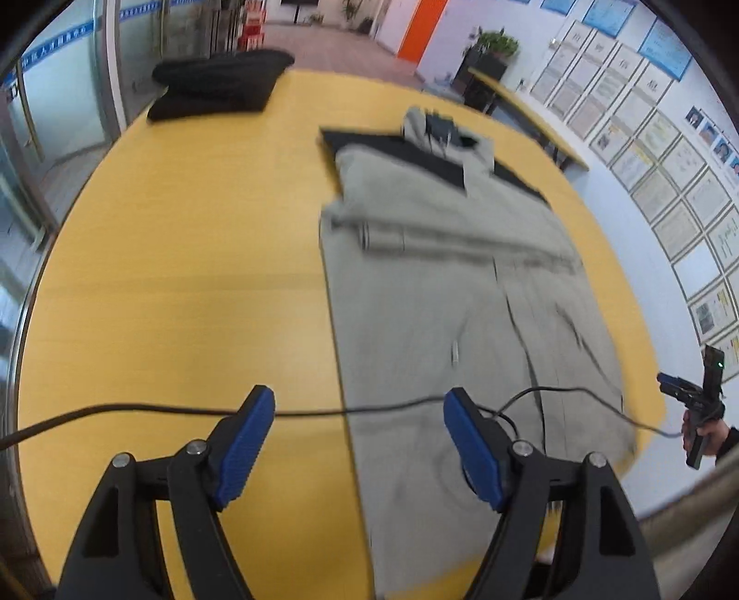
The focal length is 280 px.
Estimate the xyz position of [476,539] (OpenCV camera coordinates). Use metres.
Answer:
(0.124, 0.236, 0.208)

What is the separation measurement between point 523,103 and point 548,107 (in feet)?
0.726

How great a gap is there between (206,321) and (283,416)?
0.121m

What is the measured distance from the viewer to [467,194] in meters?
0.419

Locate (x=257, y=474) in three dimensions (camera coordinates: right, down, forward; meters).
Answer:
(-0.087, 0.139, 0.207)

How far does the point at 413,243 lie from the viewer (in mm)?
351

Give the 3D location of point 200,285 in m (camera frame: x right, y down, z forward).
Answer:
(-0.169, -0.031, 0.269)

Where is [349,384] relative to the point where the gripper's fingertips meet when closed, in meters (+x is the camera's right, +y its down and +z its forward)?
(-0.008, 0.030, 0.128)

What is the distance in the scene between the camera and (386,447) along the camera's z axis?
240mm

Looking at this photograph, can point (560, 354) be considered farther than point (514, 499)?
Yes

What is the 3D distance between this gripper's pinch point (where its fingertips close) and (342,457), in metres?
0.138

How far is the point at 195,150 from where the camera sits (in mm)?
361

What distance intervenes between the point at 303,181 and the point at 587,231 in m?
0.830

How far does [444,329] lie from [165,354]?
30.1cm

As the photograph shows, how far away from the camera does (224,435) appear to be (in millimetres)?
79

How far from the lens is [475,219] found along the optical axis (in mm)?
383

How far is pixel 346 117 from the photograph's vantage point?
50.4 centimetres

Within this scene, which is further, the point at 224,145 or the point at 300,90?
the point at 300,90

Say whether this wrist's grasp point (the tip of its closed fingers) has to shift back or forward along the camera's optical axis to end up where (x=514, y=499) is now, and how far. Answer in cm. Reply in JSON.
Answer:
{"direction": "back", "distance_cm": 7.8}

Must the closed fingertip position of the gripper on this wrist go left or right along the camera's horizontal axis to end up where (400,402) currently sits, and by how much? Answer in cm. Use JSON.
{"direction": "right", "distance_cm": 4.1}

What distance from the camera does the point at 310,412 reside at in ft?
0.795

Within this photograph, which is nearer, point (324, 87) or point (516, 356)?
point (516, 356)

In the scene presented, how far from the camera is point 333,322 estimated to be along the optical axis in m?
0.283

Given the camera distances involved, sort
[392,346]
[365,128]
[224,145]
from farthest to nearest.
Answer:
[365,128]
[224,145]
[392,346]

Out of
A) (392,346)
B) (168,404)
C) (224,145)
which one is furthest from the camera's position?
(224,145)

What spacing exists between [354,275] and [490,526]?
324 mm

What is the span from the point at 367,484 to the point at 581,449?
33.1cm
